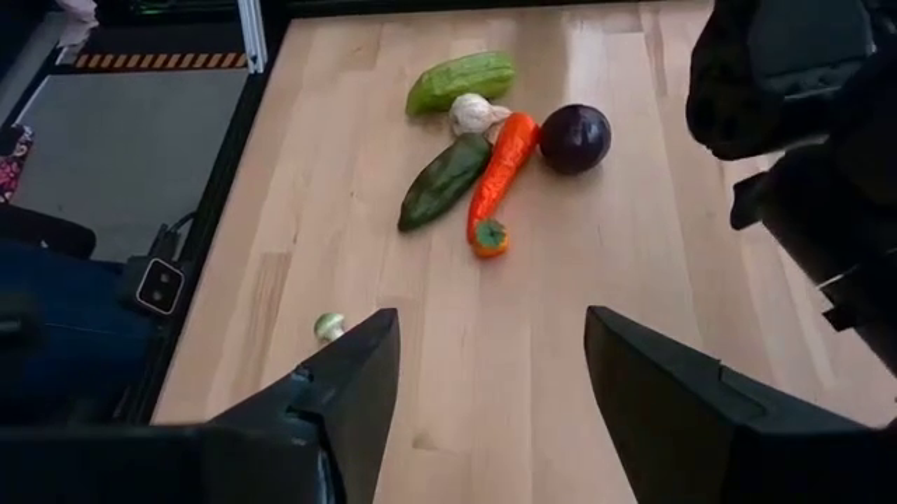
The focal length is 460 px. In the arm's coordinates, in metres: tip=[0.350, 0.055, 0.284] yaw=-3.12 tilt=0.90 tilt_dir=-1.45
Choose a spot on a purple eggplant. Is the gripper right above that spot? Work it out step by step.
Purple eggplant: pixel (575, 142)
Spot straight below the gripper: (504, 463)
Error right in the image ≈ 0.085 m
Error up in the image ≈ 0.274 m
Image right, in the arm's axes = (cos(yaw), sin(yaw)) = (cos(-3.12), sin(-3.12)) = (-1.000, -0.022)
Image up, in the arm's axes = (-sin(yaw), cos(yaw)) = (0.022, -1.000)
Move = error right × image right + error up × image up = 0.085 × (-1.000, -0.022) + 0.274 × (0.022, -1.000) = (-0.079, -0.276) m
New position = tip + move = (0.350, 0.055) + (-0.079, -0.276) = (0.271, -0.221) m
Distance to move = √((-0.079)² + (-0.276)²) = 0.287 m
Lined up (within 0.02 m)? 0.287 ≥ 0.02, so no
